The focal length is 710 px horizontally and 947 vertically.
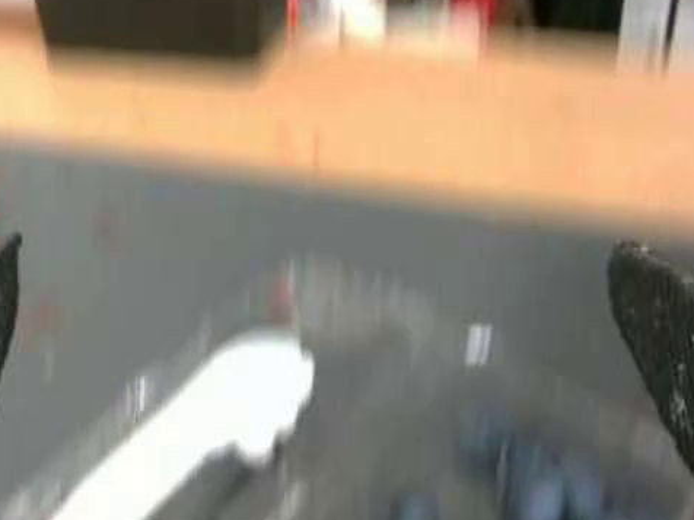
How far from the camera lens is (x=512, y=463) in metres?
0.318

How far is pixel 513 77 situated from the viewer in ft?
2.132

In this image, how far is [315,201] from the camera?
485mm

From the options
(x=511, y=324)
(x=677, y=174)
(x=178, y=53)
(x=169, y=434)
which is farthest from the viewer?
(x=178, y=53)

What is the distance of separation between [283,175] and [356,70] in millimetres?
187

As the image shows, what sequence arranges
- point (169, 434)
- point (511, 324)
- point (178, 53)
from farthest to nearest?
point (178, 53)
point (511, 324)
point (169, 434)

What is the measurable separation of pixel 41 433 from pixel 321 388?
5.35 inches

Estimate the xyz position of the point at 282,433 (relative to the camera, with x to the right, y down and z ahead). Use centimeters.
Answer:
(-3.1, 6.0, 32.7)

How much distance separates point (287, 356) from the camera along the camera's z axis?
365 mm

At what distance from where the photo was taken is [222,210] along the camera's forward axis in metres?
0.476

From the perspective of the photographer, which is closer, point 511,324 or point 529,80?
point 511,324

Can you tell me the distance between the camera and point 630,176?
50.9 cm

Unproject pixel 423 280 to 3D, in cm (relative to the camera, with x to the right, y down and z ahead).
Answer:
(4.3, 0.9, 41.8)

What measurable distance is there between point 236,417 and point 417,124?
0.310 m

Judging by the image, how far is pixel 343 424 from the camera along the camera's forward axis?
0.334m

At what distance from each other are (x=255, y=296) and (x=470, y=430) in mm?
137

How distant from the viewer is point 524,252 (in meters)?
0.441

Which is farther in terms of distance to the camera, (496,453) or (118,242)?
(118,242)

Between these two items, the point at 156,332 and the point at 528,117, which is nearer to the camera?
the point at 156,332

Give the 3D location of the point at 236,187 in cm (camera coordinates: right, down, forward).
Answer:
(-7.9, -3.9, 50.0)

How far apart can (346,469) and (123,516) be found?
9.6 centimetres

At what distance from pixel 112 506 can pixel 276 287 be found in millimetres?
154

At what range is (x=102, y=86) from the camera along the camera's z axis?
64.8 cm
